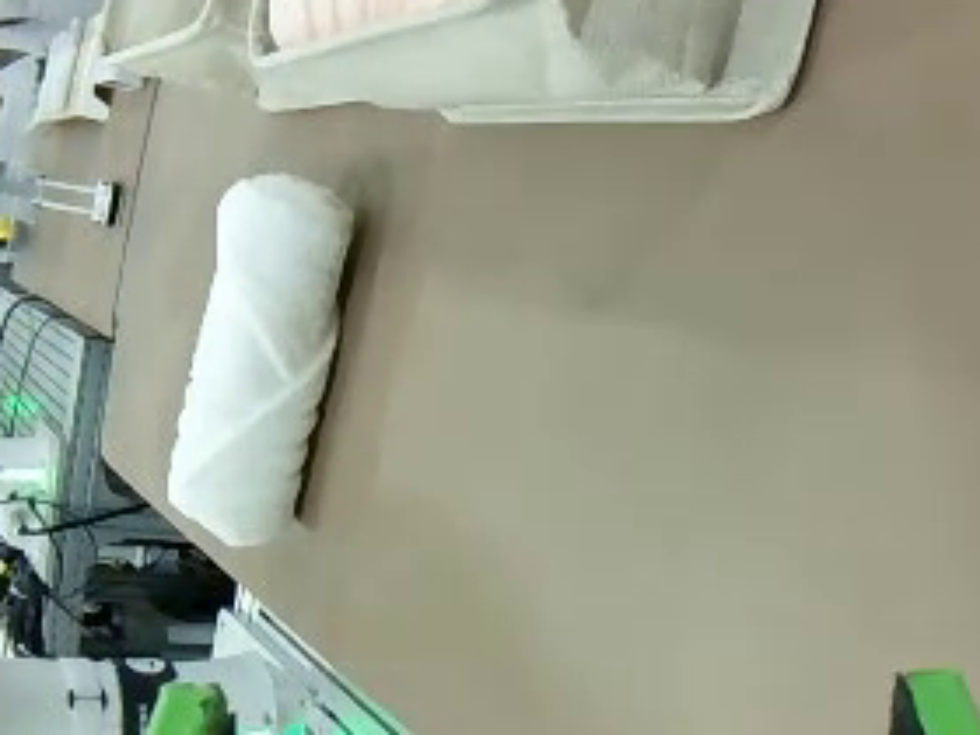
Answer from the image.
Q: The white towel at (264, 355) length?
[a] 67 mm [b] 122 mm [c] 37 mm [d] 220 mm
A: [d] 220 mm
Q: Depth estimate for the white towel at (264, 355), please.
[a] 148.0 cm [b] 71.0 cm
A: [b] 71.0 cm
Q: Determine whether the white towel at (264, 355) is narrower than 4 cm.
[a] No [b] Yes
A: [a] No
